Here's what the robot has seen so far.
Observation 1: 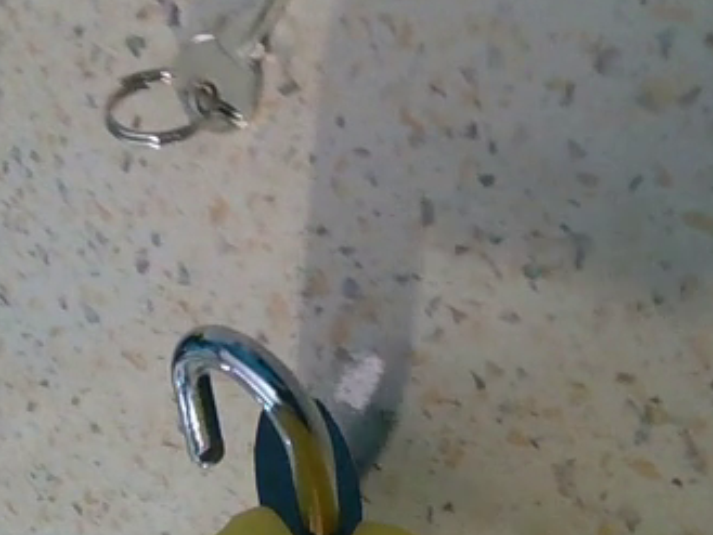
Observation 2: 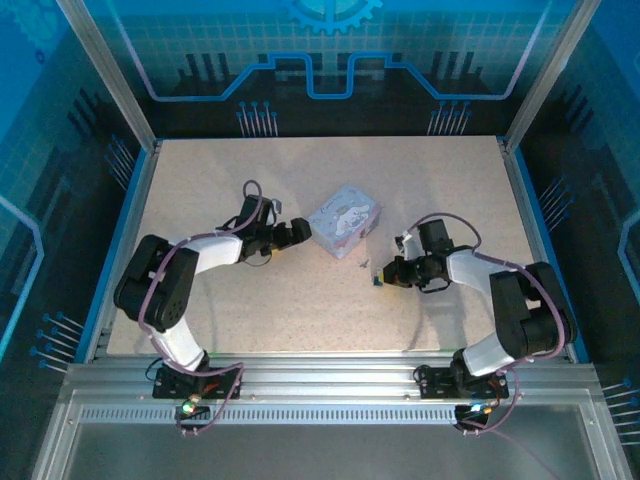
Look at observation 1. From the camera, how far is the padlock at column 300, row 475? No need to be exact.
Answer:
9 centimeters.
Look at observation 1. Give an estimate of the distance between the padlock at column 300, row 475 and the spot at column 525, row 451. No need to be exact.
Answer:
3 centimeters.
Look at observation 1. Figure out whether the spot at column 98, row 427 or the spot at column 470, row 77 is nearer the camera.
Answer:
The spot at column 470, row 77.
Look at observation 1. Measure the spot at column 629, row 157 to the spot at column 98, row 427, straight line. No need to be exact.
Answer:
11 centimeters.
